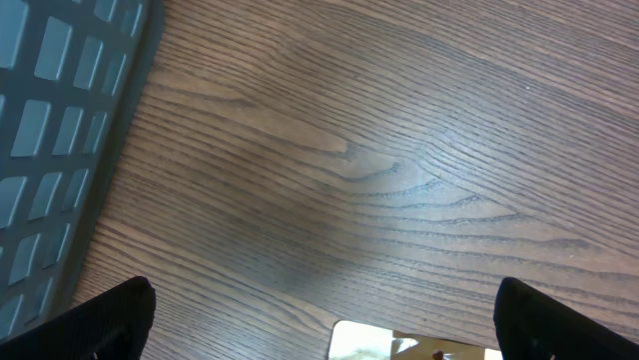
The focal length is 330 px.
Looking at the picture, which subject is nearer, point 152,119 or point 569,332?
point 569,332

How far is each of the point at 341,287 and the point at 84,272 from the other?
20.2cm

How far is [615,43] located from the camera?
0.732ft

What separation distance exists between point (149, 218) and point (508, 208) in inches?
10.53

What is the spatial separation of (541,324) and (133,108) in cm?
26.4

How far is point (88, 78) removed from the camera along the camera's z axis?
16.9 centimetres

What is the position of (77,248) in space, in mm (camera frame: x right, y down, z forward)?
(-172, 48, 227)

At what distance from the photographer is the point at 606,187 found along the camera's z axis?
22.9 cm

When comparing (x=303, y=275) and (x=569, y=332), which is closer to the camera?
(x=569, y=332)

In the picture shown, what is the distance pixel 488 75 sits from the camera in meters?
0.228

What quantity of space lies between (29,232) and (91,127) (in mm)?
64

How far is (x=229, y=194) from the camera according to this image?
0.242 meters

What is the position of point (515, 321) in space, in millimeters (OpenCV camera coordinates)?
(52, 37, 85)

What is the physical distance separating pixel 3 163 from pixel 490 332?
307 millimetres

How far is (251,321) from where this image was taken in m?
0.248

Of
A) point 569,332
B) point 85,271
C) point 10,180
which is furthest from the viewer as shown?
point 85,271

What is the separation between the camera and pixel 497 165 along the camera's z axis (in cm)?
23.2

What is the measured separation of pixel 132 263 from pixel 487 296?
271 millimetres

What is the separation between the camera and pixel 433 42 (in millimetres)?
229

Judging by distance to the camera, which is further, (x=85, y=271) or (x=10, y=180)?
(x=85, y=271)

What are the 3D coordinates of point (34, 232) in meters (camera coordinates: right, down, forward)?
(-0.155, 0.028, 0.173)

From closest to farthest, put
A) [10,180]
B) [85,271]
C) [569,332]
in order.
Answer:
[569,332] → [10,180] → [85,271]

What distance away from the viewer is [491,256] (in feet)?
0.774
